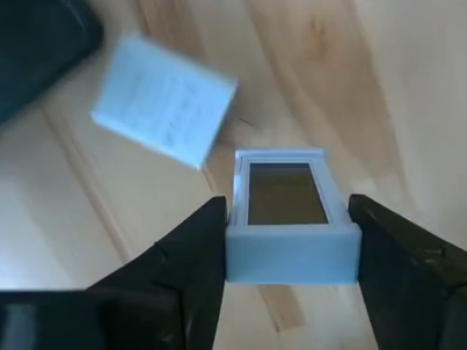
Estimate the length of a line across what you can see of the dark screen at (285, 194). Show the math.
Real size ≈ 2.0 cm
Edge pixels: (249, 194), (318, 194)
Size in the image = 318 - 249 = 69 px
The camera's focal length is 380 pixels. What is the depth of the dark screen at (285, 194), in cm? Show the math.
Distance from the camera = focal length · real size / size in the image = 380 · 2.0 / 69 = 11.0 cm
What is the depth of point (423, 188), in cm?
17.7
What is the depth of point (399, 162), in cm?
17.3
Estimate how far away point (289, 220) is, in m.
0.097
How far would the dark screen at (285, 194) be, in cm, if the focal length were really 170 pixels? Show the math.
Distance from the camera = focal length · real size / size in the image = 170 · 2.0 / 69 = 4.9 cm
